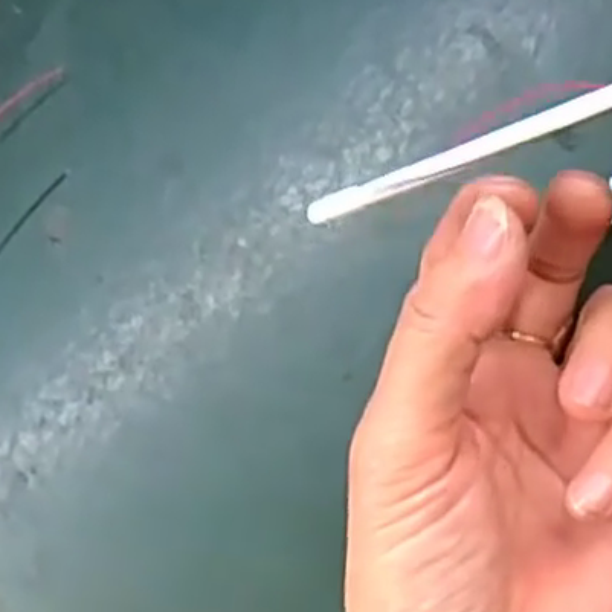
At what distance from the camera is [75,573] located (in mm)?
341

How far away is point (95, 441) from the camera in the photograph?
0.34 m

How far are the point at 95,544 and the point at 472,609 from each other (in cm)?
15.5

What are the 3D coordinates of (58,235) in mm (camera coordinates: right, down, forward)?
(-75, -20, 341)

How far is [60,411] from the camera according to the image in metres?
0.34

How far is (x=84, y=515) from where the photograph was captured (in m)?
0.34

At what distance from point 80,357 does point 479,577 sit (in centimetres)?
16.6

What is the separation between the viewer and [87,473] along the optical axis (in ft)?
1.12

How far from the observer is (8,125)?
34.4 centimetres

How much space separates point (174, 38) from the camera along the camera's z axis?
1.084 feet

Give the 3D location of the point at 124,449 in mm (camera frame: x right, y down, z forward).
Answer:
(-56, 46, 341)

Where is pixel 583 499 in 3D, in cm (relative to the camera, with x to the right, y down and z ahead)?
(6.1, 4.3, 22.3)

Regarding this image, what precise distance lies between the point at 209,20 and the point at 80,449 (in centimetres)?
13.7

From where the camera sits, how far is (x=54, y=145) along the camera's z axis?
34.1cm

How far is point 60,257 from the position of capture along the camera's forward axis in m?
0.34
